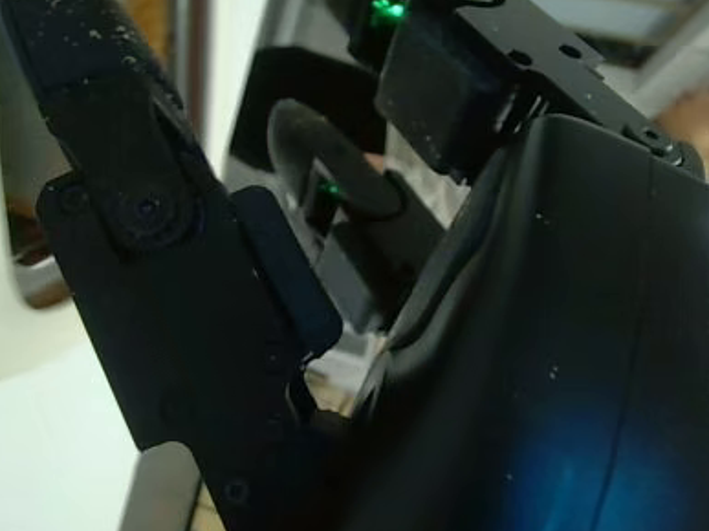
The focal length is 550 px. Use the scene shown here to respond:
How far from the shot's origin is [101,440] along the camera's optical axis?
1.657 feet

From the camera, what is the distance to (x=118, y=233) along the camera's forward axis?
76 millimetres

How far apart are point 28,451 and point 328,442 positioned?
417 mm

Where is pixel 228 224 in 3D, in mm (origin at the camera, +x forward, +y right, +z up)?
(78, -18, 6)

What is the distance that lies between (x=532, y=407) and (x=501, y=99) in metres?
0.055

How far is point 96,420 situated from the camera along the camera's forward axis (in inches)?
19.04

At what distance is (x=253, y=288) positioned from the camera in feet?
0.251

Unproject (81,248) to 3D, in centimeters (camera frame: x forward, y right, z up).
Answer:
(7.6, -3.7, 0.2)

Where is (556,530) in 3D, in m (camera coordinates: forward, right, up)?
(0.052, 0.019, -0.025)

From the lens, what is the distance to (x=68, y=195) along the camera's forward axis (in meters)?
0.077

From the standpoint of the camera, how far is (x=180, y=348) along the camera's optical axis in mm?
74

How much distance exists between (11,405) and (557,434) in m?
0.408

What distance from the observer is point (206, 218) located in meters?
0.078

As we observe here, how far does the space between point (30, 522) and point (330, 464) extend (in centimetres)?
47.0

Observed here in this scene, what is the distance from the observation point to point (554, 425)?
0.055 m

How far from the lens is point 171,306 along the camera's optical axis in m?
0.075

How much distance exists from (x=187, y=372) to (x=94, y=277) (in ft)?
0.060

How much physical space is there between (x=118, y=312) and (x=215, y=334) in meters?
0.014
